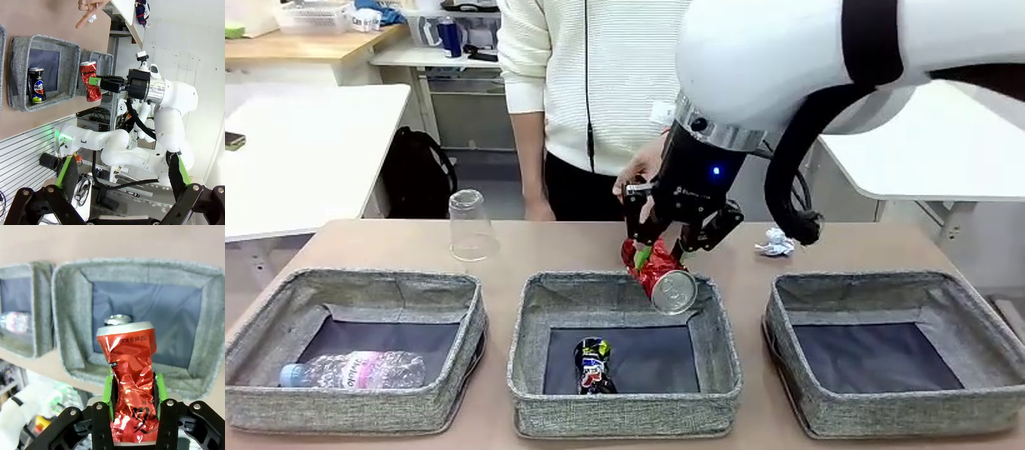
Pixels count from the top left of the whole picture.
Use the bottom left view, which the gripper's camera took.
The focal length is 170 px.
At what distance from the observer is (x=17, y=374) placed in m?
2.106

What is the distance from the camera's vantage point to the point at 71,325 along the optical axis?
346 millimetres

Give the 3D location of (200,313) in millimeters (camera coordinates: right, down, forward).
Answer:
(156, -44, 278)

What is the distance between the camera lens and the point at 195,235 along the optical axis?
243 mm

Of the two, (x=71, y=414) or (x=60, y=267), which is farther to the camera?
(x=60, y=267)

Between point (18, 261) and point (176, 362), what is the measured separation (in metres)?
0.485

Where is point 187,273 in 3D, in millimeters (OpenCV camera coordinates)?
(126, -109, 259)

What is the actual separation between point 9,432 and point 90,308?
1.538ft

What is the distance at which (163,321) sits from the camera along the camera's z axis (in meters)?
0.310

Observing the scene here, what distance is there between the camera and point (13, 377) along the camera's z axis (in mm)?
2174

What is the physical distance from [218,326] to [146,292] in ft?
0.466

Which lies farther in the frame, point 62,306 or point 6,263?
point 6,263

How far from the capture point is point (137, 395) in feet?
0.445

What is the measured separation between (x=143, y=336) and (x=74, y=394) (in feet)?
1.928

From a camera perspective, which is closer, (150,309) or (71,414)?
(71,414)

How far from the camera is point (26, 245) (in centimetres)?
38.3

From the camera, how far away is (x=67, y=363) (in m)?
0.340

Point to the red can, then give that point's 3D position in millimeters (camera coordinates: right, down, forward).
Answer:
(131, 366), at (15, 24, 141)
